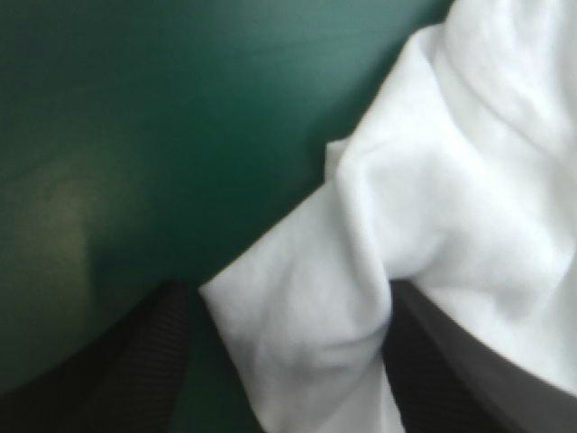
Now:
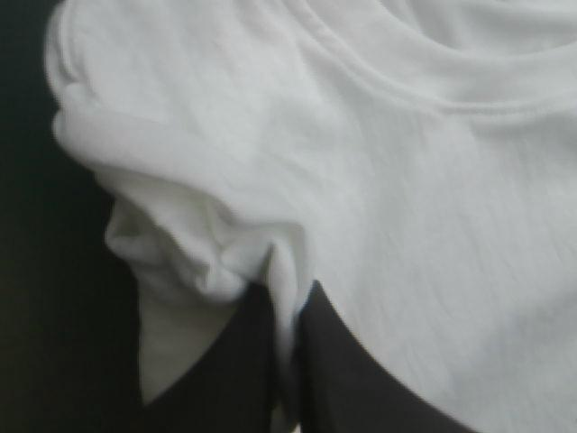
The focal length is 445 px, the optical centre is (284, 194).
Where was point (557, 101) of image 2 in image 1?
out of view
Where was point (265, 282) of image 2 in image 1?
moved
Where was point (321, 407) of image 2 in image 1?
on the gripper
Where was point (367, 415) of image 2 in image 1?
on the gripper
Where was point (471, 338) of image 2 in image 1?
out of view
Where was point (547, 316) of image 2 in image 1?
out of view
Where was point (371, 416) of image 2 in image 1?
on the gripper
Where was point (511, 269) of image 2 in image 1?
out of view
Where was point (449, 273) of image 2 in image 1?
out of view
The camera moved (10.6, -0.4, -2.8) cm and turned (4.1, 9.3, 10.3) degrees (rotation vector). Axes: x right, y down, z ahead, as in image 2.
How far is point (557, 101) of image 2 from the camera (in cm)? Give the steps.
Same point in image 1: out of view, so can't triangulate
Depth by eye ≈ 17.3 cm
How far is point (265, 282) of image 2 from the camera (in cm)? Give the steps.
Same point in image 1: it moved, so can't triangulate
Depth by eye ≈ 11.1 cm
